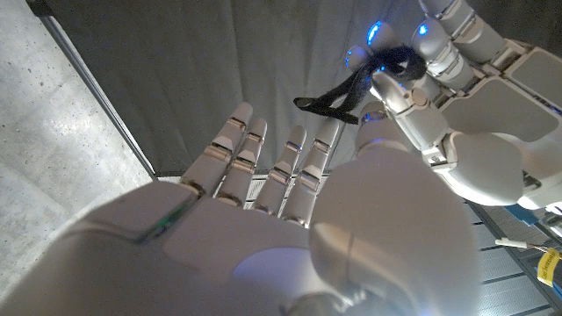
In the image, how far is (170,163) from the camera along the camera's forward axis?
788 mm

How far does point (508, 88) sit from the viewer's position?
5.77 inches

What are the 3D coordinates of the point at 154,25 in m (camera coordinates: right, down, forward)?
(-0.302, -0.300, 0.452)

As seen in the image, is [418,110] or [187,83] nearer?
[418,110]

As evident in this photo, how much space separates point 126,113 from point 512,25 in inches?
45.39

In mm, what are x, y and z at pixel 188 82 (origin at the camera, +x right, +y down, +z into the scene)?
(-274, -219, 557)

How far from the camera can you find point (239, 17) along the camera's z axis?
0.46 meters

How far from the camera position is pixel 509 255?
1.60 metres

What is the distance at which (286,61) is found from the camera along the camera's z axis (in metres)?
0.55

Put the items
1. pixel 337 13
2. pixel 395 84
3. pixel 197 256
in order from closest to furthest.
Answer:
pixel 197 256 < pixel 395 84 < pixel 337 13

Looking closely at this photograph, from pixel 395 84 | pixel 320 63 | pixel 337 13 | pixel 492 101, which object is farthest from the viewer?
pixel 320 63

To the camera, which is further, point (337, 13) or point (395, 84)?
point (337, 13)

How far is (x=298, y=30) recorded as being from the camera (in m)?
0.49

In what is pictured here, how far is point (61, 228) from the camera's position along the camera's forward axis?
53.7 centimetres

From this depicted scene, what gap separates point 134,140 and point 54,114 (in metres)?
0.19

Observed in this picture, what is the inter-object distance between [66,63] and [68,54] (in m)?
0.13

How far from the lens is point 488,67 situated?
154 millimetres

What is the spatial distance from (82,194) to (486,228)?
266.3 cm

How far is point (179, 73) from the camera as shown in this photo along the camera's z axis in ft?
1.76

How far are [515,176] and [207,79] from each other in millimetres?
613

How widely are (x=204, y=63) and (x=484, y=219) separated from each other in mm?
2410

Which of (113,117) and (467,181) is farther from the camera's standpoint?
(113,117)

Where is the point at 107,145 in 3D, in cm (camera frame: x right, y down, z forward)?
(-65.8, -6.8, 72.6)
